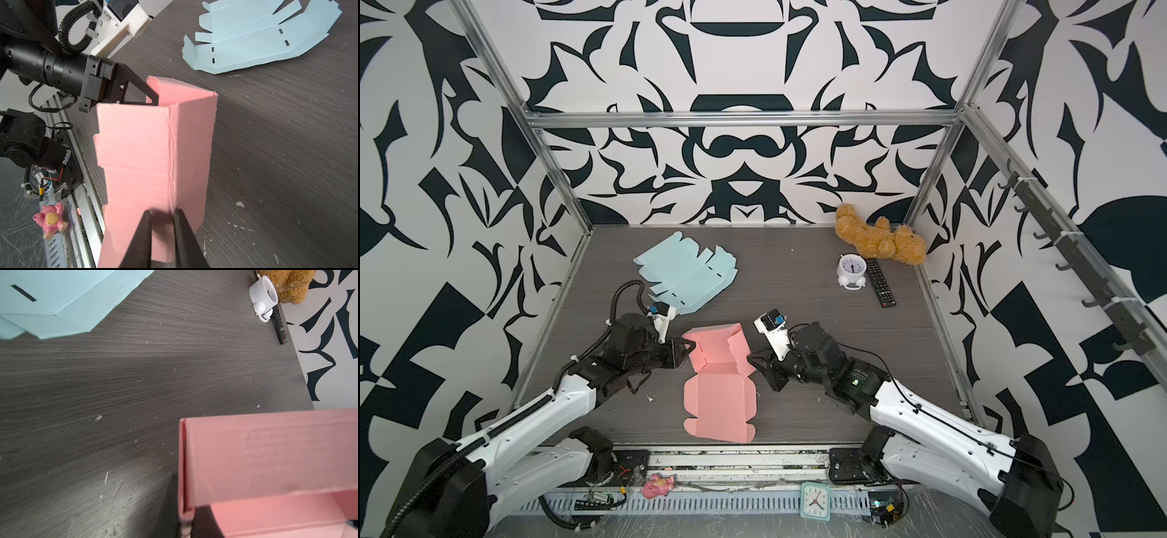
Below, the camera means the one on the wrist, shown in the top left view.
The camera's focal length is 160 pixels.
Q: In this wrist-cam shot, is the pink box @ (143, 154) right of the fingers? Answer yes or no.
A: no
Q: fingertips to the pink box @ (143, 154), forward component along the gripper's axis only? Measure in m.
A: ~0.012 metres
